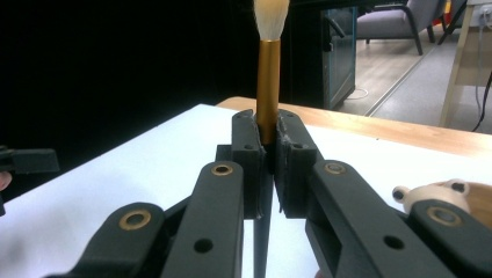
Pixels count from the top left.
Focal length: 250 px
What does the gold ferrule at (268, 60) measure lengthwise?
Answer: At its longest, the gold ferrule at (268, 60) measures roughly 4 centimeters.
Could you estimate how far the gold ferrule at (268, 60) is from the camera?
Answer: From the lens, the gold ferrule at (268, 60) is about 10 centimeters away.
